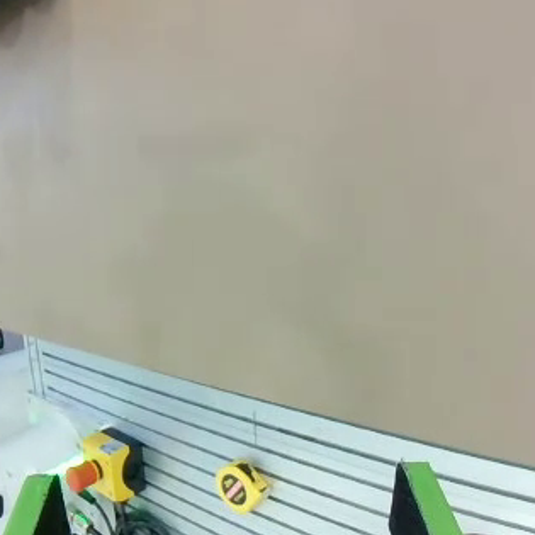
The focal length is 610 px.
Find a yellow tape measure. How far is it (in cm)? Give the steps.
Pixel: (243, 488)
Endpoints: (222, 467), (258, 503)
Span in pixels = √((258 - 222)² + (503 - 467)²) = 51 px
Physical span ≈ 6.0 cm
Distance = focal length × physical span / span in pixels = 610 × 6.0 / 51 = 71.8 cm
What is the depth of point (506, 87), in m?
0.286
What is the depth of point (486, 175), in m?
0.307
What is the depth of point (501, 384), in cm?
32.7
